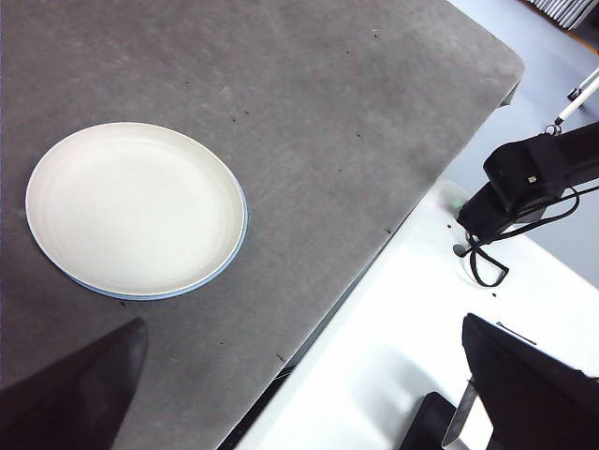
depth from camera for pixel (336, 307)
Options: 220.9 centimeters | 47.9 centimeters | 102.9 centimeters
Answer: 47.9 centimeters
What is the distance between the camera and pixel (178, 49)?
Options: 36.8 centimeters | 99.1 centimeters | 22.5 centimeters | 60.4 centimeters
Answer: 60.4 centimeters
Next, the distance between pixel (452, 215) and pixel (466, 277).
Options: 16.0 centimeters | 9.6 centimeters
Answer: 9.6 centimeters
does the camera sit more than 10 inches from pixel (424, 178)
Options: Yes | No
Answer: Yes
